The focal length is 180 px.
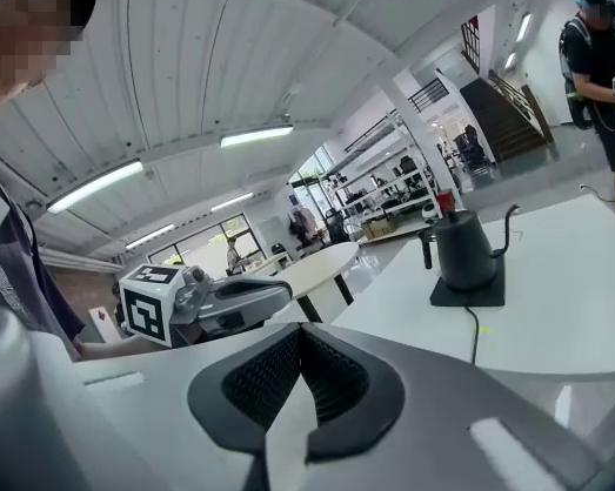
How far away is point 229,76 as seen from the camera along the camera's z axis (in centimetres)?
134.2

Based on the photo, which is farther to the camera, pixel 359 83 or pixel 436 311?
pixel 359 83

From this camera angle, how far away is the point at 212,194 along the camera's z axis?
12.278 feet

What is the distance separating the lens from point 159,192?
2.547m

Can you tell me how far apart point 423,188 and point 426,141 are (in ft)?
2.594

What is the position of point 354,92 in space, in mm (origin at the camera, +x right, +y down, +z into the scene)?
(895, -2820, 2598)

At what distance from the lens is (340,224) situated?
3.596 m

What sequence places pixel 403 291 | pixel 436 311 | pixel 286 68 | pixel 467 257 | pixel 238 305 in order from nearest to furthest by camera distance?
pixel 238 305
pixel 467 257
pixel 436 311
pixel 403 291
pixel 286 68

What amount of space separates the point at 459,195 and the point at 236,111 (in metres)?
3.600

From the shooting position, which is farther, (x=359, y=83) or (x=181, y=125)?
(x=359, y=83)

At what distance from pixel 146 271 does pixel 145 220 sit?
4313 millimetres

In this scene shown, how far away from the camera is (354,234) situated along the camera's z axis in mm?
4136

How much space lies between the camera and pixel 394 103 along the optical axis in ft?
7.595

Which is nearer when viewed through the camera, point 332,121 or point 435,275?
point 435,275

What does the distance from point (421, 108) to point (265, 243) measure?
26.315 ft

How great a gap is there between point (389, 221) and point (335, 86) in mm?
2505

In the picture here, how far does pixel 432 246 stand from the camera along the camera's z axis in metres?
0.646

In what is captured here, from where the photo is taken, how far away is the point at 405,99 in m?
2.211

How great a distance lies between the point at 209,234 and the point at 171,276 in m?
5.374

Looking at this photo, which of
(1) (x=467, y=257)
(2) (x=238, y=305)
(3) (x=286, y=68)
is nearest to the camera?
(2) (x=238, y=305)

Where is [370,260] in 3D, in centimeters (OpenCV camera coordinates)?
(113.1, 26.9, 309.8)

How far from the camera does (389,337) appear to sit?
0.370 meters

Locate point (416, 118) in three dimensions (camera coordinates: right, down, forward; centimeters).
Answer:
(181.0, -205.4, 225.7)
